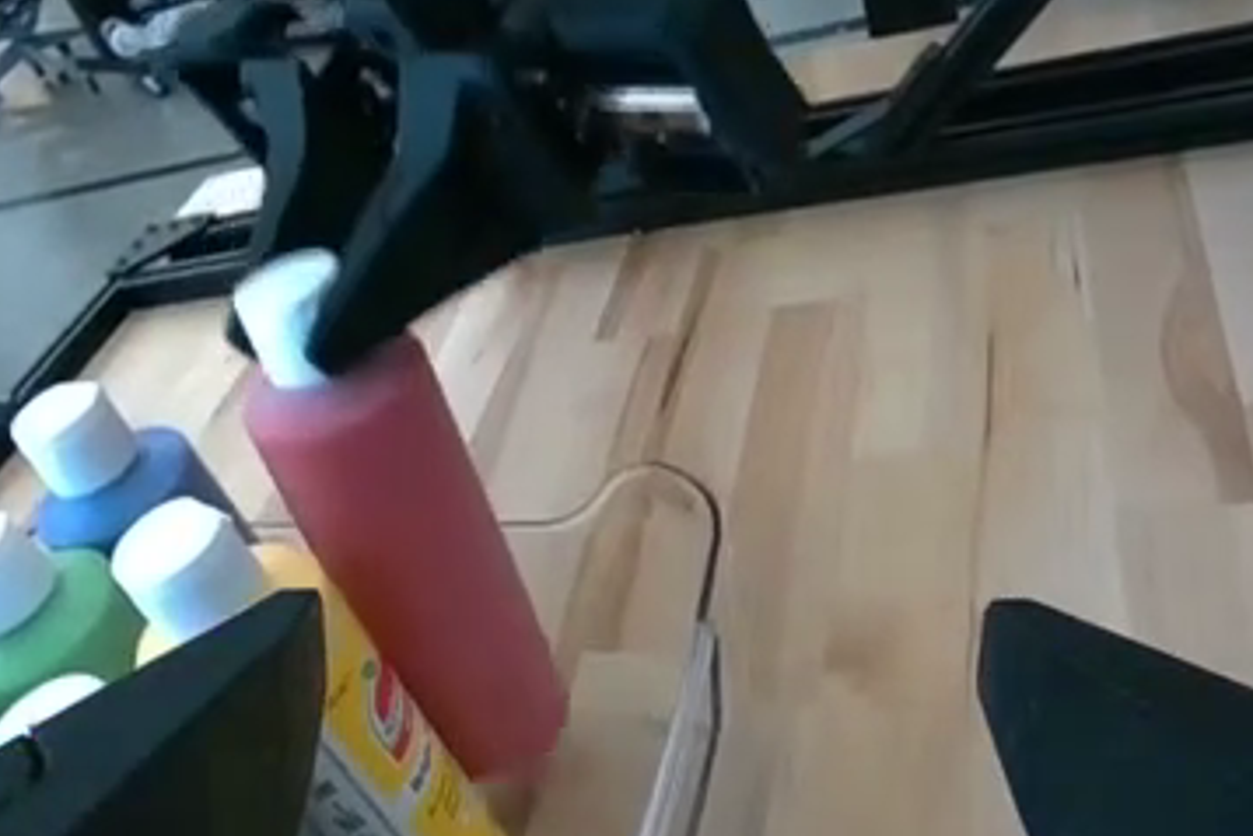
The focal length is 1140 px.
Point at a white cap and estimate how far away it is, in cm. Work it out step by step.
Pixel: (71, 431)
Edge pixels: (41, 392), (106, 483)
Apparent span = √((106 - 41)² + (483 - 392)²) = 112 px
Actual span ≈ 3.2 cm
Distance from the camera = focal length · actual span / apparent span = 1140 · 3.2 / 112 = 32.6 cm
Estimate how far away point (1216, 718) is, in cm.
7.7
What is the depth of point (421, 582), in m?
0.298
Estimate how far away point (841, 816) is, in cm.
32.9
